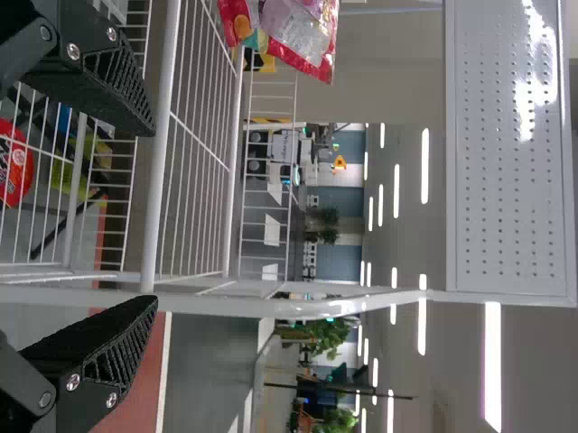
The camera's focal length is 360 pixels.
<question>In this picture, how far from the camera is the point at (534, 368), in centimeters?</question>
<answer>Somewhere near 269.3 cm.</answer>
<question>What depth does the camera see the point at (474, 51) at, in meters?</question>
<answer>0.576 m from the camera.</answer>
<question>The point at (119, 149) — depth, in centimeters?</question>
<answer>Looks like 61.0 cm.</answer>
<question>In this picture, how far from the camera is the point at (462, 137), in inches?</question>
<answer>The depth is 22.1 in.</answer>
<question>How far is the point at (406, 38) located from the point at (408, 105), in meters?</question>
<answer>Around 0.500 m.</answer>
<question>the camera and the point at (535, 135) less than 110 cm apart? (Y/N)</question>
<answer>Y</answer>
